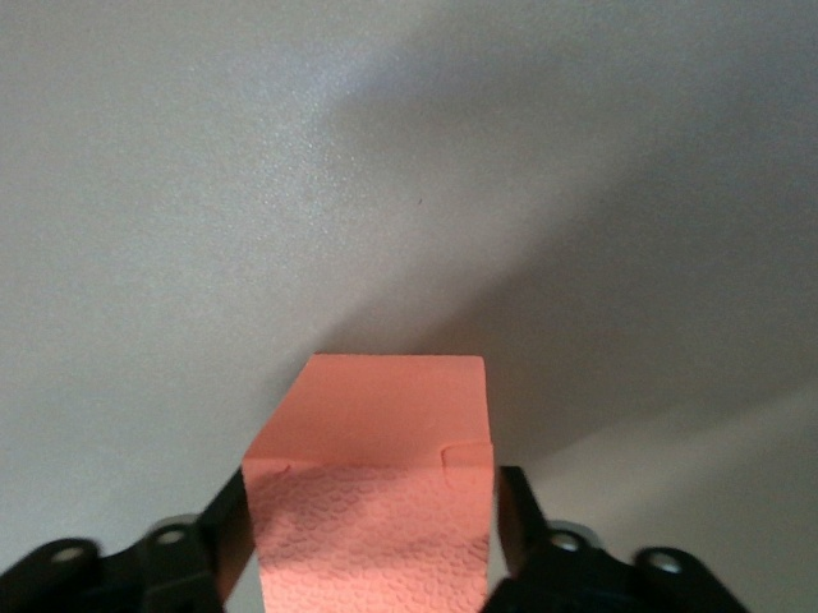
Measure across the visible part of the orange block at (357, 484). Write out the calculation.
Actual size ≈ 5.9 cm
Endpoints: (246, 484), (492, 484)
Size in the image = 492 - 246 = 246 px
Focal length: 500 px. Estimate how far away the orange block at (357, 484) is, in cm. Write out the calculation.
Depth = focal length * actual size / size in the image = 500 * 5.9 / 246 = 12.0 cm
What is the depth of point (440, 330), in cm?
16.7
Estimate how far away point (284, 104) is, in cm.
14.7
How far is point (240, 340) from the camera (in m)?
0.174
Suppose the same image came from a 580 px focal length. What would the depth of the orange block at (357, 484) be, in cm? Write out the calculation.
Depth = focal length * actual size / size in the image = 580 * 5.9 / 246 = 13.9 cm
